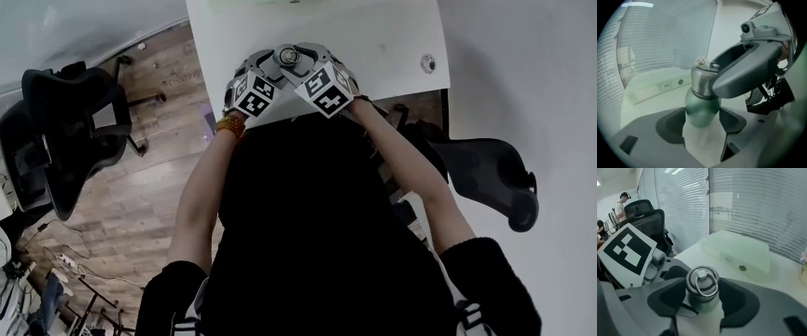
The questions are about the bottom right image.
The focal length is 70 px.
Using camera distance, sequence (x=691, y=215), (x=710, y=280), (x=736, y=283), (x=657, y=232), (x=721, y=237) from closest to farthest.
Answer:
(x=736, y=283) → (x=710, y=280) → (x=721, y=237) → (x=691, y=215) → (x=657, y=232)

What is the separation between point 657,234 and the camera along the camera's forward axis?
714 millimetres

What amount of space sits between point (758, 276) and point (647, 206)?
95.4cm

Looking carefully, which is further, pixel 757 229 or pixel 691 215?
pixel 691 215

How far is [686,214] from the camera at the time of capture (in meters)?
0.635

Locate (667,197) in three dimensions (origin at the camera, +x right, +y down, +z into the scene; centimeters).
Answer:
(-47.1, -72.0, 66.7)

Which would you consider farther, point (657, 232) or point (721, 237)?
point (657, 232)

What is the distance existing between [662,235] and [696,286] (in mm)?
892

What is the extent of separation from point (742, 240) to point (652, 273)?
0.398 meters

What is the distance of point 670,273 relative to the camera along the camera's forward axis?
0.471 feet

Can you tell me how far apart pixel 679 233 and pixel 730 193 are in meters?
0.795

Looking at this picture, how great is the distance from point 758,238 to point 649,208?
98.0cm

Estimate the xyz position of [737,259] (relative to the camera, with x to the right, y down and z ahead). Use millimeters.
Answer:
(127, 28, 228)

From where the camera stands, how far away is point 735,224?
402 millimetres

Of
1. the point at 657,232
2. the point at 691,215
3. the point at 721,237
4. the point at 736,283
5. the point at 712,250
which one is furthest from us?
the point at 657,232

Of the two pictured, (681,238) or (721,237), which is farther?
(681,238)

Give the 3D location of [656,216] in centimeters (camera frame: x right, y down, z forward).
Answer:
(-47.6, -36.4, 55.9)

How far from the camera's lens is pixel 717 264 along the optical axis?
281 millimetres

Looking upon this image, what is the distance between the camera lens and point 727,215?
1.310 ft

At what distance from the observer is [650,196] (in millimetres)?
958

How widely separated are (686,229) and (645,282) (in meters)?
0.778

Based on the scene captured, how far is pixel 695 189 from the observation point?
16.28 inches

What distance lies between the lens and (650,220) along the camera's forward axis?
531 mm
